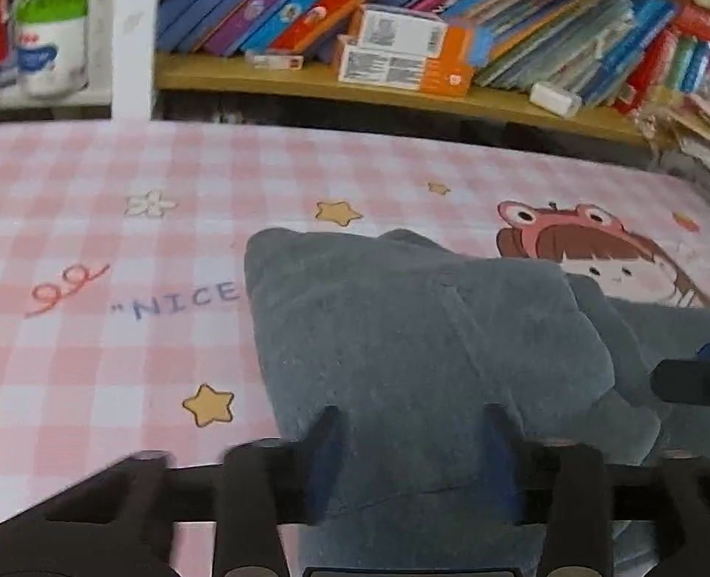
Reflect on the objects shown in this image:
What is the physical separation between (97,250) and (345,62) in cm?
31.9

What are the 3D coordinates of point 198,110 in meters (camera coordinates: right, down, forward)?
(-0.171, -0.189, 0.557)

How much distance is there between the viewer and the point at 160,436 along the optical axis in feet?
0.78

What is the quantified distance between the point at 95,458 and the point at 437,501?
15.1 centimetres

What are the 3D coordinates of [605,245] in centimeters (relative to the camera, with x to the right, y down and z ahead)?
(22.0, -3.8, 45.2)

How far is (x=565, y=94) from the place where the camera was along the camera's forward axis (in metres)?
0.59

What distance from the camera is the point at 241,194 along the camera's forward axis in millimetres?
411

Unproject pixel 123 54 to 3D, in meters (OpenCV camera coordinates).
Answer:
(-0.216, -0.210, 0.441)

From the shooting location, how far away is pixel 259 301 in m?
0.26

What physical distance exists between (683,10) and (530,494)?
794mm

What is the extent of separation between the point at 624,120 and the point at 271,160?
0.48 meters

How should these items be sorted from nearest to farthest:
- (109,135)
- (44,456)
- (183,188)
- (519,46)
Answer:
1. (44,456)
2. (183,188)
3. (109,135)
4. (519,46)

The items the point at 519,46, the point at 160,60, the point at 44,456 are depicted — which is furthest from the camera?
the point at 519,46

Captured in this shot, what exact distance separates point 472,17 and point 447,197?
25.6cm

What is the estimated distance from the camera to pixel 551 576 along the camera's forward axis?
2.31 inches

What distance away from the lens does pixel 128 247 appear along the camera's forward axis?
0.34 m

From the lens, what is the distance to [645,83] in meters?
0.65

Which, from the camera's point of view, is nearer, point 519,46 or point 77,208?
point 77,208

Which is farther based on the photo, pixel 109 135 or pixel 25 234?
pixel 109 135

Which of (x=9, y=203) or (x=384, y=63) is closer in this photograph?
(x=9, y=203)

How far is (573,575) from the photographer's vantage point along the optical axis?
0.191 feet

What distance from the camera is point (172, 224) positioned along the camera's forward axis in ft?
1.20

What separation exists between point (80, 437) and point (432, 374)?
0.16 metres
